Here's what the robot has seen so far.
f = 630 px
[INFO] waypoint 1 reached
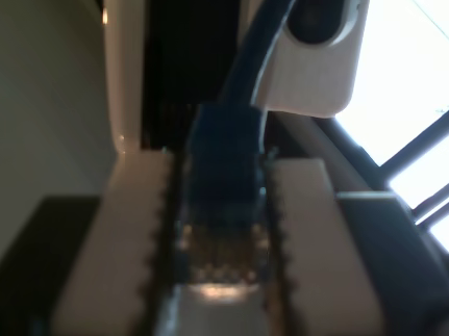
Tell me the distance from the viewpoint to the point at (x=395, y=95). 259 cm
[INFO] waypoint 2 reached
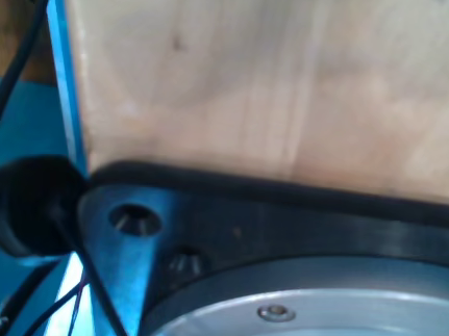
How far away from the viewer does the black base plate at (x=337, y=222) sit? 13 cm
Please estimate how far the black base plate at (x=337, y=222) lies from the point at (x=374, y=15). 5 cm
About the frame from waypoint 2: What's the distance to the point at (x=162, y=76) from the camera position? 11 cm
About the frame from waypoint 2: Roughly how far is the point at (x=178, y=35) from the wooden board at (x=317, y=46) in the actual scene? 2 cm
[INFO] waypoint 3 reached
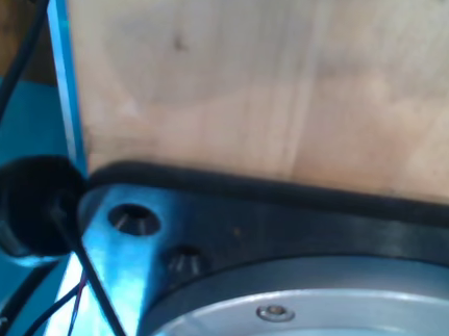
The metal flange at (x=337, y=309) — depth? 14 cm
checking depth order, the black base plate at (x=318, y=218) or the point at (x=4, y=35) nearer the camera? the black base plate at (x=318, y=218)
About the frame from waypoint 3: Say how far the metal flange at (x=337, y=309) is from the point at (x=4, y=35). 110 cm
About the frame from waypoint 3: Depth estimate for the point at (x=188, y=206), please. 13 cm
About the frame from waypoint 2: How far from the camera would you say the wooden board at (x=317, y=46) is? 11 cm
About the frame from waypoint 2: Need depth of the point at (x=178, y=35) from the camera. 11 cm
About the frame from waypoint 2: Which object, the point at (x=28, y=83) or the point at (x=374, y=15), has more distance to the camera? the point at (x=28, y=83)
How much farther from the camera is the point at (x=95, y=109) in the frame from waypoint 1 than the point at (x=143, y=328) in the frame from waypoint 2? 220 cm
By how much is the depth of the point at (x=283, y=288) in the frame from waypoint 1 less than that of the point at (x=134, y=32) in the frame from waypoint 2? 2 cm
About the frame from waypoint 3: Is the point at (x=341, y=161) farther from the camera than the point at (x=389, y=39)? yes
